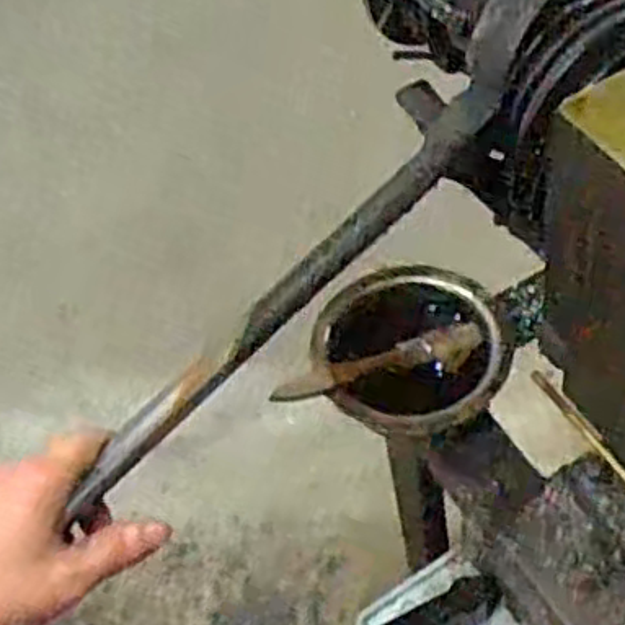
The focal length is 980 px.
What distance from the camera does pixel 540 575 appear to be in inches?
24.73

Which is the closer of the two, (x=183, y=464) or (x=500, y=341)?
(x=500, y=341)

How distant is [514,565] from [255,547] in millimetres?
865

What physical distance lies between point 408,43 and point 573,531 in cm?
32.4

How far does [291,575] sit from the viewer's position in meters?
1.460

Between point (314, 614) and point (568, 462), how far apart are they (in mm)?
774

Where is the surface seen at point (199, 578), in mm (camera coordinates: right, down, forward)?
(-163, 391, 1448)

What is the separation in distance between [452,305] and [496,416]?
0.272ft

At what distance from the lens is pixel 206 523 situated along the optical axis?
1457 millimetres

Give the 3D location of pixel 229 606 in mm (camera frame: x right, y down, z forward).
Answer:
(-121, 434, 1453)

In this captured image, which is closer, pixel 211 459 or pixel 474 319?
pixel 474 319

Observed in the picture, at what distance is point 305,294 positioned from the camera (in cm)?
52.5

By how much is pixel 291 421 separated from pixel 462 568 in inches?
32.86

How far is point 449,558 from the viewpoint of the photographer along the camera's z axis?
671 millimetres

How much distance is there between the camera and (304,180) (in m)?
1.007

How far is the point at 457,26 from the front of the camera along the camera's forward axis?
534 mm

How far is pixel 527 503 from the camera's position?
64.8cm

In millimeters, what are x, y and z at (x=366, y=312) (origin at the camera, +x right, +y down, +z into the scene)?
(38, 0, 682)

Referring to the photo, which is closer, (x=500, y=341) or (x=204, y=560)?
(x=500, y=341)

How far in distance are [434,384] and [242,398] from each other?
82.2 centimetres

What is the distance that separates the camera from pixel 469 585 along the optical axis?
25.85 inches
